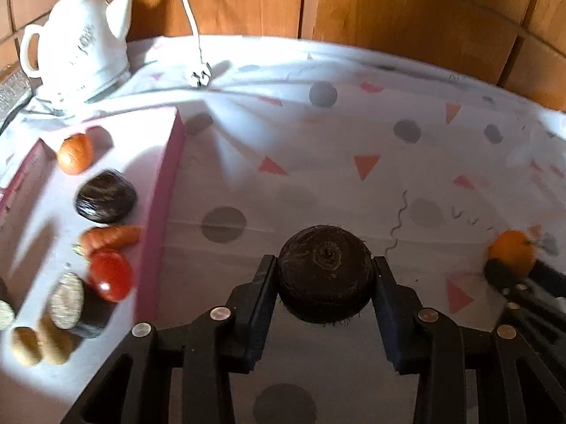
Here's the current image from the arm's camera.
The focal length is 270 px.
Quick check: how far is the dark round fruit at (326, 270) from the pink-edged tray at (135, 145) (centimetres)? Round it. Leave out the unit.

21

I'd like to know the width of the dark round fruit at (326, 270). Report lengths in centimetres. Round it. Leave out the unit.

4

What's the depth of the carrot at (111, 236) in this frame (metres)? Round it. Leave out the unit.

0.13

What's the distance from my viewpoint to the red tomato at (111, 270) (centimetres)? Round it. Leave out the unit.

11

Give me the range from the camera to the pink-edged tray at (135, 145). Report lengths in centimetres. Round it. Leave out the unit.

20

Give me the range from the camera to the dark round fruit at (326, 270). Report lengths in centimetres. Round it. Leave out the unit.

10

